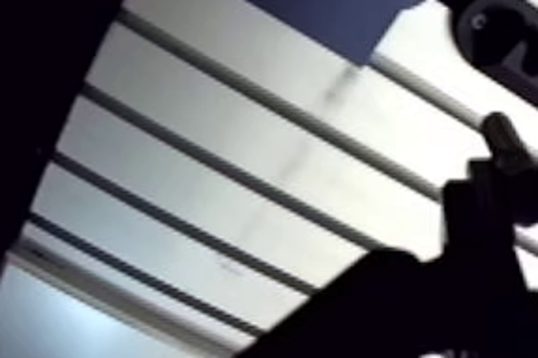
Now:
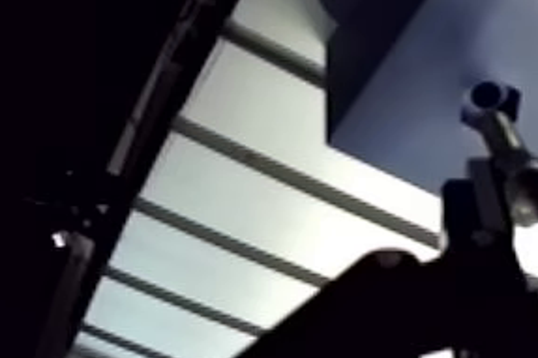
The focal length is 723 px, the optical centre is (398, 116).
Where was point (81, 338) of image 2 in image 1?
[27, 227]
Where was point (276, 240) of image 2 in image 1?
[194, 127]
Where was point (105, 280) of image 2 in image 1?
[52, 165]
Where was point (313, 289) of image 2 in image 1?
[225, 179]
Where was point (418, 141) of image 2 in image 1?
out of view
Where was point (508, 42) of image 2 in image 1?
out of view
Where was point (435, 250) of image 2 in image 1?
[329, 144]
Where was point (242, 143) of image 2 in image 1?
[169, 33]
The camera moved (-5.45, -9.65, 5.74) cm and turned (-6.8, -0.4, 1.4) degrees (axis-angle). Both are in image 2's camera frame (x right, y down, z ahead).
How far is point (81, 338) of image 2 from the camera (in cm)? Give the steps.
Match in image 1: (27, 227)
Lens distortion: too large to triangulate
Depth ~ 36.1 cm
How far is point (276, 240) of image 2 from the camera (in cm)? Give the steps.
Match in image 1: (194, 127)
Lens distortion: too large to triangulate
Depth ~ 33.4 cm
